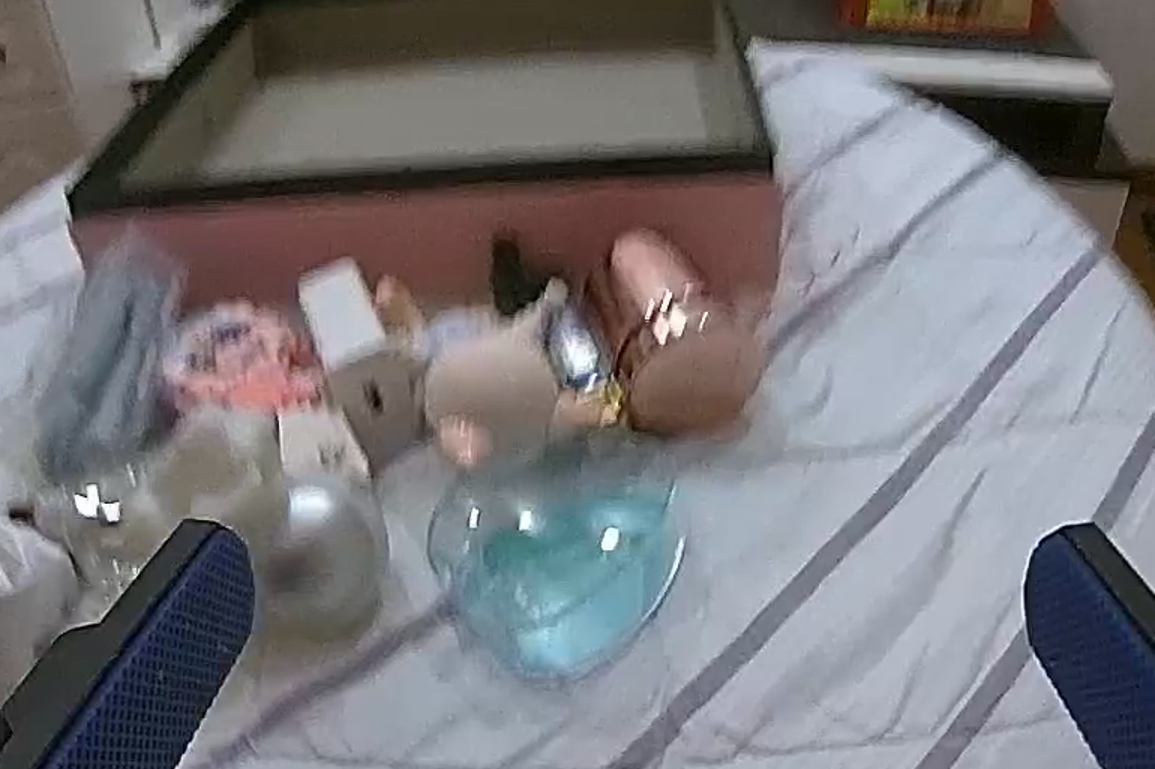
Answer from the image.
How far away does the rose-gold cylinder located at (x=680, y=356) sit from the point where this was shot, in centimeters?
27.2 cm

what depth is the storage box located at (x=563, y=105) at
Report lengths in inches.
18.3 in

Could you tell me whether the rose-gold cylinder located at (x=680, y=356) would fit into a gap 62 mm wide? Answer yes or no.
yes

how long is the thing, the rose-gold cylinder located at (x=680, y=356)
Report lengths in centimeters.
6.6 cm

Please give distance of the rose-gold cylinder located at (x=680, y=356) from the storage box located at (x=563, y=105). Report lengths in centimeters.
22.7 cm

